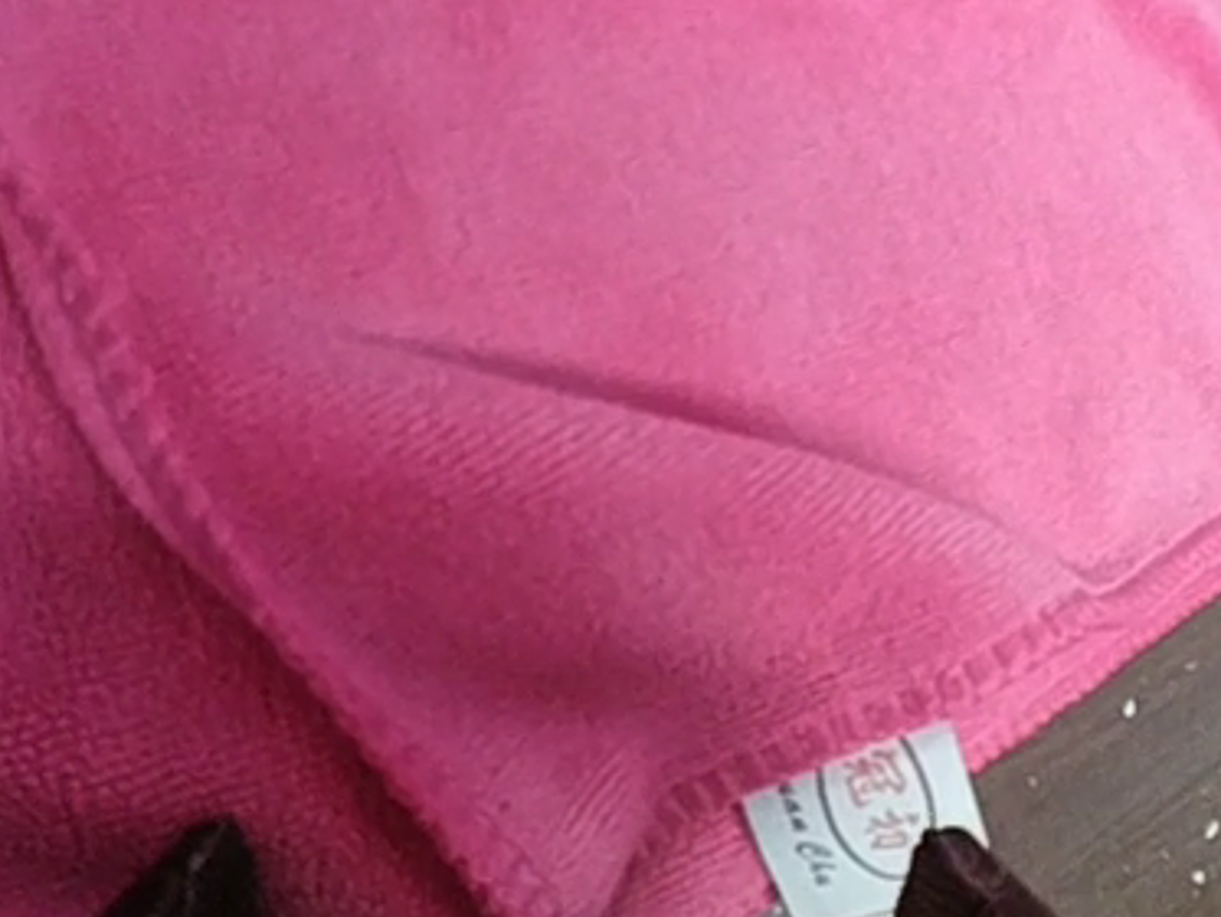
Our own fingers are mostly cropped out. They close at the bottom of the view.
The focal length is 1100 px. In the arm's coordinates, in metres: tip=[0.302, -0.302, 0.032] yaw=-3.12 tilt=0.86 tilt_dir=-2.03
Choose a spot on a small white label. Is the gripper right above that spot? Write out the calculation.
Small white label: at (836, 830)
Going straight down, the gripper lands at: (580, 891)
Gap right in the picture ≈ 0.034 m
Gap up in the picture ≈ 0.002 m
Picture right, in the arm's axes = (cos(yaw), sin(yaw)) = (cos(-3.12), sin(-3.12)) = (-1.000, -0.022)
Picture up, in the arm's axes = (-sin(yaw), cos(yaw)) = (0.022, -1.000)
Move = gap right × picture right + gap up × picture up = 0.034 × (-1.000, -0.022) + 0.002 × (0.022, -1.000) = (-0.034, -0.003) m
Goal = tip + move = (0.302, -0.302) + (-0.034, -0.003) = (0.268, -0.305) m
Length of the move = √((-0.034)² + (-0.003)²) = 0.034 m
Lined up (within 0.02 m)? 0.034 ≥ 0.02, so no
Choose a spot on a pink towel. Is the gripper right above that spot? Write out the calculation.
Pink towel: at (469, 302)
Going straight down, the gripper lands at: (580, 891)
Gap right in the picture ≈ -0.010 m
Gap up in the picture ≈ 0.058 m
Picture right, in the arm's axes = (cos(yaw), sin(yaw)) = (cos(-3.12), sin(-3.12)) = (-1.000, -0.022)
Picture up, in the arm's axes = (-sin(yaw), cos(yaw)) = (0.022, -1.000)
Move = gap right × picture right + gap up × picture up = -0.010 × (-1.000, -0.022) + 0.058 × (0.022, -1.000) = (0.011, -0.058) m
Goal = tip + move = (0.302, -0.302) + (0.011, -0.058) = (0.313, -0.360) m
Length of the move = √(0.011² + (-0.058)²) = 0.059 m
Lined up (within 0.02 m)? 0.059 ≥ 0.02, so no
